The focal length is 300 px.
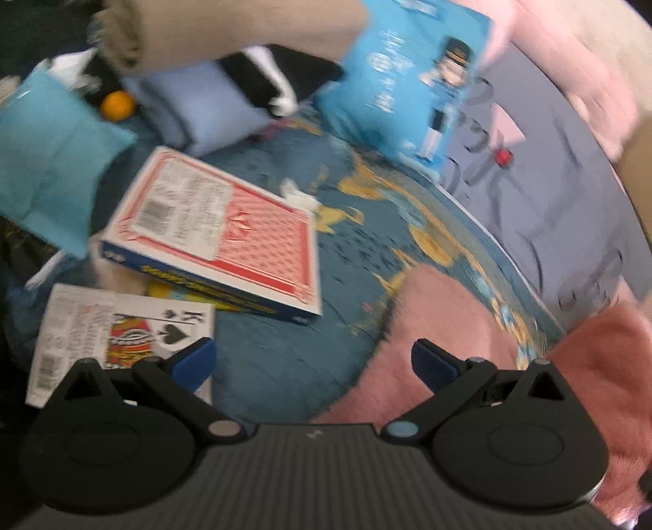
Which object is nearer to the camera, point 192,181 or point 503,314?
point 192,181

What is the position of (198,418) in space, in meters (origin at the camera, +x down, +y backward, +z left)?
(0.035, -0.065, 0.028)

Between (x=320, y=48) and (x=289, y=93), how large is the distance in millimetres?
118

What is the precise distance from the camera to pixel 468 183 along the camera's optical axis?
613 mm

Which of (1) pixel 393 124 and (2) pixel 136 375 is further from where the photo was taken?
(1) pixel 393 124

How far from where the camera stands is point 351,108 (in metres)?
0.465

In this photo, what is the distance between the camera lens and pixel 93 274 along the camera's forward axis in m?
0.184

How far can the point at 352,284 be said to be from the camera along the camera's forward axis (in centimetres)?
30.4

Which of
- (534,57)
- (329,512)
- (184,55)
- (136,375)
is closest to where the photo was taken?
(329,512)

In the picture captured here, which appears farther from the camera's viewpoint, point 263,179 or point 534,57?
point 534,57

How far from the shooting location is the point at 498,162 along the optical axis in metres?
0.574

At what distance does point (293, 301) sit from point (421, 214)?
35.2 cm

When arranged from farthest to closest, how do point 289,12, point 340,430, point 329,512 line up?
point 289,12 → point 340,430 → point 329,512

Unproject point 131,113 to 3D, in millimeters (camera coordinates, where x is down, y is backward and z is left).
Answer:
(-162, -246, 186)

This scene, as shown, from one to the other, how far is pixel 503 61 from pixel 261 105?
2.030 ft

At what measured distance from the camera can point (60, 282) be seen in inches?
6.57

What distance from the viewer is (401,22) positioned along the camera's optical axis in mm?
389

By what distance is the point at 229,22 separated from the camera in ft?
0.618

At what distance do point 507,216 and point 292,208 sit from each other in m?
0.558

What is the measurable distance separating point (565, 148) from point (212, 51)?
741 millimetres

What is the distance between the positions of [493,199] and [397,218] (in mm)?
334

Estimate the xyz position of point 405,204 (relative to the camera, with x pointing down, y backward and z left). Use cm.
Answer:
(-11.2, -48.9, -14.9)

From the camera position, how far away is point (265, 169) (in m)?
0.357
